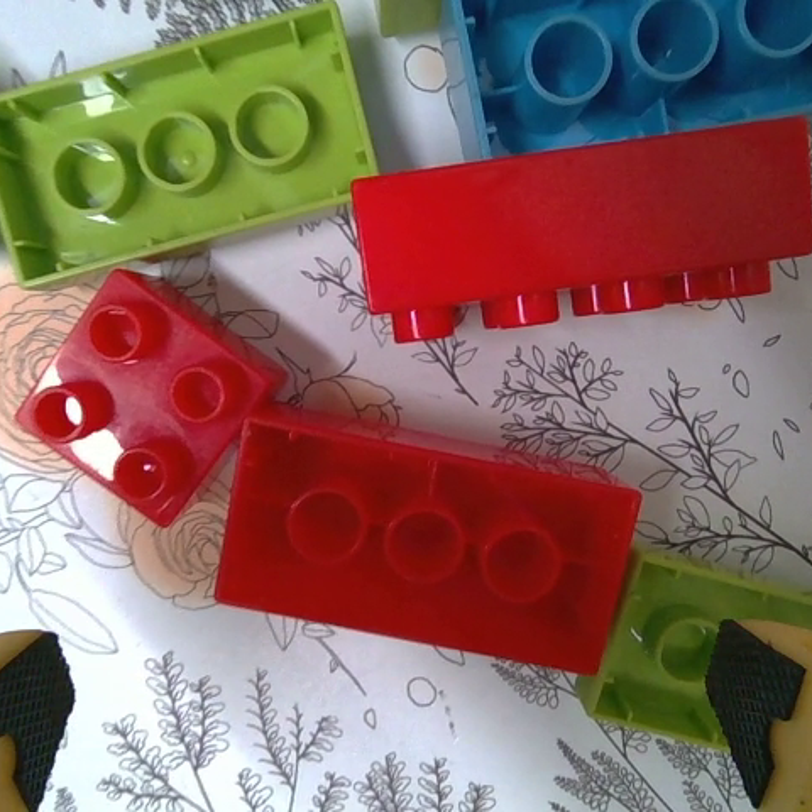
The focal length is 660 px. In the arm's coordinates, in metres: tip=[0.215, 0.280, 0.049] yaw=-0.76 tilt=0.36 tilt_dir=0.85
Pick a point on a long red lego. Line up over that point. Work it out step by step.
Long red lego: at (425, 540)
Where the gripper would land: (390, 614)
Offset right in the picture: about 0.005 m
Offset up in the picture: about 0.013 m
Picture right, in the arm's axes = (cos(yaw), sin(yaw)) = (cos(-0.76), sin(-0.76)) = (0.725, -0.689)
Picture up, in the arm's axes = (-sin(yaw), cos(yaw)) = (0.689, 0.725)
Move = offset right * picture right + offset up * picture up = 0.005 * (0.725, -0.689) + 0.013 * (0.689, 0.725) = (0.013, 0.006) m
Target = tip + move = (0.215, 0.280) + (0.013, 0.006) = (0.228, 0.286) m
Distance to move = sqrt(0.013^2 + 0.006^2) = 0.014 m
Lined up to begin with (within 0.02 m)? 0.014 < 0.02, so yes
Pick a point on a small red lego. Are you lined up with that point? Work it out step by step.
Small red lego: at (149, 393)
Where the gripper would land: (390, 614)
Offset right in the picture: about -0.040 m
Offset up in the picture: about 0.036 m
Picture right, in the arm's axes = (cos(yaw), sin(yaw)) = (cos(-0.76), sin(-0.76)) = (0.725, -0.689)
Picture up, in the arm's axes = (-sin(yaw), cos(yaw)) = (0.689, 0.725)
Move = offset right * picture right + offset up * picture up = -0.040 * (0.725, -0.689) + 0.036 * (0.689, 0.725) = (-0.004, 0.054) m
Target = tip + move = (0.215, 0.280) + (-0.004, 0.054) = (0.211, 0.334) m
Distance to move = sqrt((-0.004)^2 + 0.054^2) = 0.054 m
Lined up (within 0.02 m)? 0.054 >= 0.02, so no
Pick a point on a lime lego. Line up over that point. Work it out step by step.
Lime lego: at (176, 153)
Where the gripper would land: (390, 614)
Offset right in the picture: about -0.037 m
Offset up in the picture: about 0.078 m
Picture right, in the arm's axes = (cos(yaw), sin(yaw)) = (cos(-0.76), sin(-0.76)) = (0.725, -0.689)
Picture up, in the arm's axes = (-sin(yaw), cos(yaw)) = (0.689, 0.725)
Move = offset right * picture right + offset up * picture up = -0.037 * (0.725, -0.689) + 0.078 * (0.689, 0.725) = (0.027, 0.082) m
Target = tip + move = (0.215, 0.280) + (0.027, 0.082) = (0.242, 0.362) m
Distance to move = sqrt(0.027^2 + 0.082^2) = 0.086 m
Lined up to begin with (within 0.02 m)? 0.086 >= 0.02, so no
